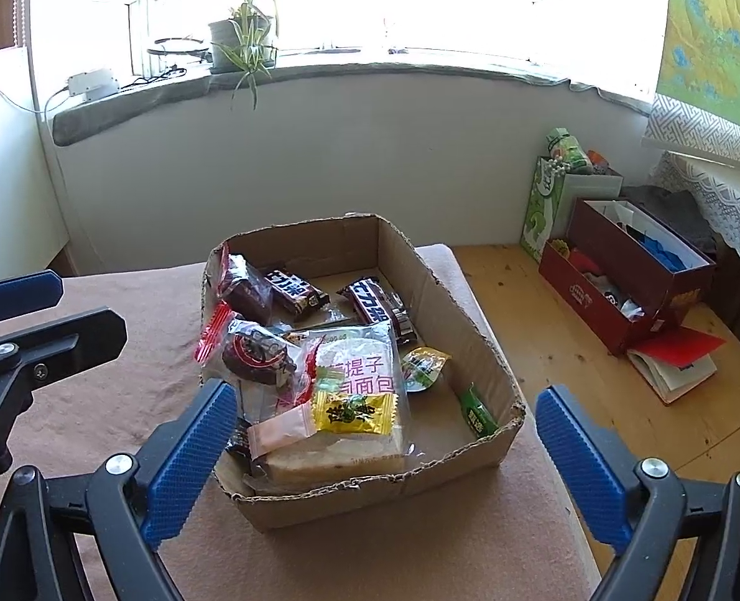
- How far away does point (273, 573) sit from the point where this was shot?
- 174mm
- Which one is more in the foreground, point (604, 12) or point (197, 281)?
- point (197, 281)
- whether point (275, 245) is farther from the viewer than point (262, 79)
Return a boolean.
- false
- I'd like the distance from the camera to point (171, 239).
- 792mm
- I'd like the distance from the camera to point (370, 391).
- 222mm
- Work out how far point (604, 12) is from point (275, 245).
- 1872mm
